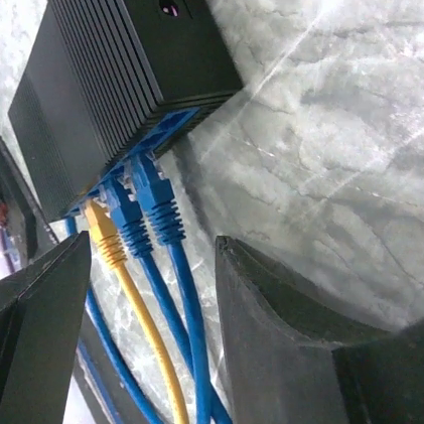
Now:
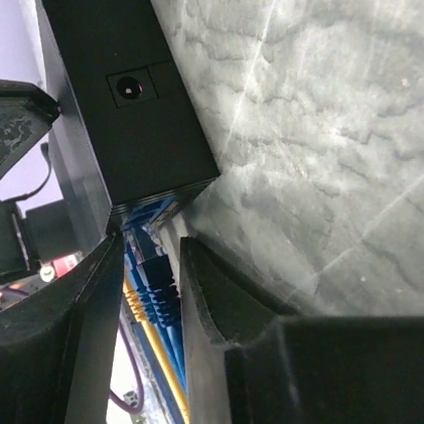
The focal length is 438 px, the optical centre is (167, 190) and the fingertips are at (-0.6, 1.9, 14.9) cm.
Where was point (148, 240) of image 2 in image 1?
[151, 165]
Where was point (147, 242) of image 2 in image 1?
[150, 167]
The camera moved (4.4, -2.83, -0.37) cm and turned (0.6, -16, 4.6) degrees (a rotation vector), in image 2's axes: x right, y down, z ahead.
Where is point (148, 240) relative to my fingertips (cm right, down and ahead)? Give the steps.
Match in image 1: (151, 165)
Lens distortion: small
Without the rotation = (151, 165) rotated by (-0.6, 16, -4.6) degrees = (273, 165)
Disparity in x = 273 − 148 = 125 px
Pixels from centre = 273 − 167 = 106 px
Depth = (focal length × move right − pixels from centre × move ahead) / disparity = (438 × 4.4 − 106 × (-0.37)) / 125 = (1927.2 − (-39.22)) / 125 = 1966.42 / 125 = 15.7 cm
Right of the camera = (x − centre x) × depth / focal length = (148 − 167) × 15.7 / 438 = -0.7 cm
Down from the camera = (y − centre y) × depth / focal length = (240 − 190) × 15.7 / 438 = 1.8 cm
Offset = (right, down, depth) − fingertips = (-0.7, 1.8, 15.7) − (-0.6, 1.9, 14.9) = (-0.1, -0.1, 0.8) cm
Between the fingers? maybe
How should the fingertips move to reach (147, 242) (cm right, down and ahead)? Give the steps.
Match in image 1: (150, 167)
Lens distortion: small
Without the rotation = (150, 167) rotated by (-0.6, 16, -4.6) degrees = (273, 167)
Disparity in x = 273 − 147 = 126 px
Pixels from centre = 273 − 167 = 106 px
Depth = (focal length × move right − pixels from centre × move ahead) / disparity = (438 × 4.4 − 106 × (-0.37)) / 126 = (1927.2 − (-39.22)) / 126 = 1966.42 / 126 = 15.6 cm
Right of the camera = (x − centre x) × depth / focal length = (147 − 167) × 15.6 / 438 = -0.7 cm
Down from the camera = (y − centre y) × depth / focal length = (242 − 190) × 15.6 / 438 = 1.9 cm
Offset = (right, down, depth) − fingertips = (-0.7, 1.9, 15.6) − (-0.6, 1.9, 14.9) = (-0.1, 0.0, 0.7) cm
Between the fingers? yes
